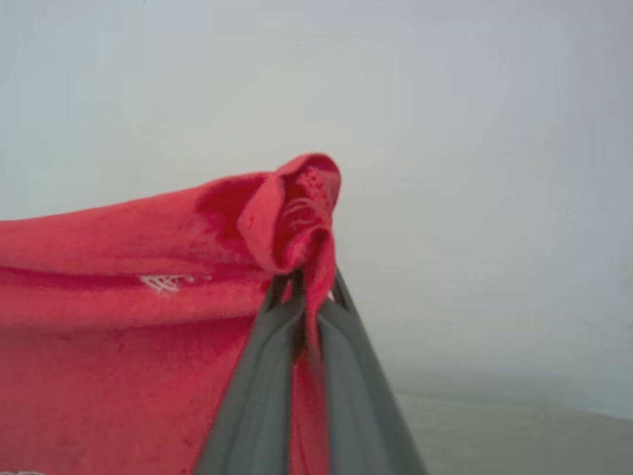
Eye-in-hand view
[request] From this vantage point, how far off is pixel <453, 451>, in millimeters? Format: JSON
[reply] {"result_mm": 361}
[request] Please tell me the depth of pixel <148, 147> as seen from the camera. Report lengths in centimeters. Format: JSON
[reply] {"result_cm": 51.8}
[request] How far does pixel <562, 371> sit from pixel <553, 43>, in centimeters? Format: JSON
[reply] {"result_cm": 48.8}
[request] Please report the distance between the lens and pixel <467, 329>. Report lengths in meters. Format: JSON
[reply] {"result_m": 0.563}
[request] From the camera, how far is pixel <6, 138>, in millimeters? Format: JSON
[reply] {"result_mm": 557}
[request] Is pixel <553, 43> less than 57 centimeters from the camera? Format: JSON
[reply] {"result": true}
